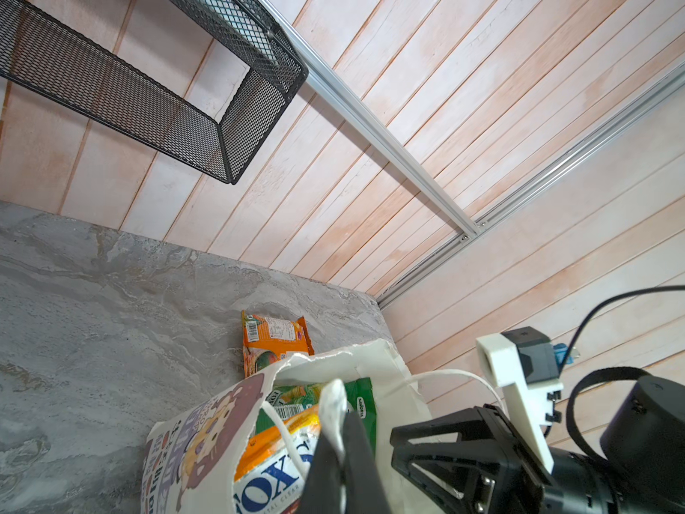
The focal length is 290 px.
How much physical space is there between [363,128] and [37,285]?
0.47 metres

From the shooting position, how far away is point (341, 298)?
81.0 centimetres

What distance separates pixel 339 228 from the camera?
66.2cm

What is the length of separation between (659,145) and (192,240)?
101.5cm

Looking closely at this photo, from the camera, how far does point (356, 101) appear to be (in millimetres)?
423

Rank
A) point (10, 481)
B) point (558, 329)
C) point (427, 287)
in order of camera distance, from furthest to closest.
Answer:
1. point (427, 287)
2. point (558, 329)
3. point (10, 481)

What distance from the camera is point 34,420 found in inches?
10.96

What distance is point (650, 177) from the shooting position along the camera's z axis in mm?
652

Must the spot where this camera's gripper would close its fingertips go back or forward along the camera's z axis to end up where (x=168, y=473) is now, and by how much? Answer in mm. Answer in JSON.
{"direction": "forward", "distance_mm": 145}

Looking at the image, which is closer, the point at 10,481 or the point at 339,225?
the point at 10,481

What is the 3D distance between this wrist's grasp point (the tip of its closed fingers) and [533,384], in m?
0.16

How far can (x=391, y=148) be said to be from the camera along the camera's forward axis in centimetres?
51.1

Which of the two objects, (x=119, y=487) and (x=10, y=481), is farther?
(x=119, y=487)

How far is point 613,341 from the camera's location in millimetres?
635

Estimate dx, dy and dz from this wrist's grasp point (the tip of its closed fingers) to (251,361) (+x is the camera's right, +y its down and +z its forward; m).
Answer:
(-0.148, 0.106, 0.367)

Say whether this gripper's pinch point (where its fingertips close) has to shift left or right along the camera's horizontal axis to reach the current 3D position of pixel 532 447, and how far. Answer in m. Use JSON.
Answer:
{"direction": "right", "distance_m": 0.125}

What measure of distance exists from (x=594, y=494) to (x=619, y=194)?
0.75 m

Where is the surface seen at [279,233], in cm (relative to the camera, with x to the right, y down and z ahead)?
(-13.3, -4.5, 60.3)

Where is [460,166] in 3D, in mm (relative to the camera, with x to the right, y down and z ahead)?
(268, -192, 658)

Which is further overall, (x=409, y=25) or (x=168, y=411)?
(x=409, y=25)

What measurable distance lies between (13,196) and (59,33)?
232 mm

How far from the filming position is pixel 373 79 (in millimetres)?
446

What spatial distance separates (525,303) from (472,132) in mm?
437

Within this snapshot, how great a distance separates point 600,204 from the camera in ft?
2.29

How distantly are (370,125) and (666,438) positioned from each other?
0.44 meters

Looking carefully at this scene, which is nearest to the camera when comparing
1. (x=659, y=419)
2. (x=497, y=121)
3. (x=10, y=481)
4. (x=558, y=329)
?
(x=659, y=419)

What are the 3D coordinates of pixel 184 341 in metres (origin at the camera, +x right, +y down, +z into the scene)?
(-0.236, 0.119, 0.428)
